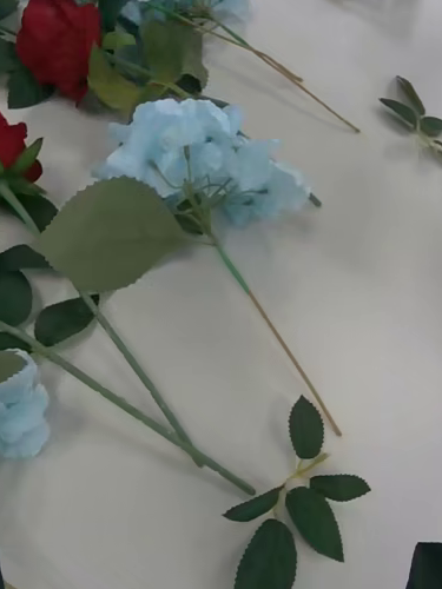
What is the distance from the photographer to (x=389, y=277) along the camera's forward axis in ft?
1.520

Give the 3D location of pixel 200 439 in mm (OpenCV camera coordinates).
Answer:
(-15, 106, 328)

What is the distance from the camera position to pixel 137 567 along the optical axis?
0.909 ft

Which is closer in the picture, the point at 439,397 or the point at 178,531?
the point at 178,531

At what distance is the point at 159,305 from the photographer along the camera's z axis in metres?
0.370

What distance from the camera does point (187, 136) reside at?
1.086 ft

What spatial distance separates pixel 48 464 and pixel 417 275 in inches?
15.24

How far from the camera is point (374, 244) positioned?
0.478m

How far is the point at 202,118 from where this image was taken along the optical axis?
1.101 feet

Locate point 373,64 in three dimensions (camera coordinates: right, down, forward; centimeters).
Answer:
(20.1, -30.5, 63.7)

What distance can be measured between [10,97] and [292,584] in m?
0.458

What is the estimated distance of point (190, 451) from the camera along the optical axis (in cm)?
32.0

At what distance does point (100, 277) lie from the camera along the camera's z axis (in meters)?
0.338

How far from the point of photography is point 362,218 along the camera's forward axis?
0.491 m

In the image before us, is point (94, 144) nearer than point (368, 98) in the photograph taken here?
Yes

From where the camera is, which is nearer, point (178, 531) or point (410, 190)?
point (178, 531)

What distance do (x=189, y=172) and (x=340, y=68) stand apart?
1.215ft

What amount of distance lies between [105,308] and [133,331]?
29mm

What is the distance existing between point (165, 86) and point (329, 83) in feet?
0.885

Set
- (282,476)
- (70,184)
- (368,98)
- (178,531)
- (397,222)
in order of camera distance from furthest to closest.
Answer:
(368,98)
(397,222)
(70,184)
(282,476)
(178,531)

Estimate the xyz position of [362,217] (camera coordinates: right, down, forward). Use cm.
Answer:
(14.7, -8.0, 49.2)

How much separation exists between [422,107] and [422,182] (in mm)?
133

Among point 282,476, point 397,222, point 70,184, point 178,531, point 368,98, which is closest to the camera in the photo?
point 178,531
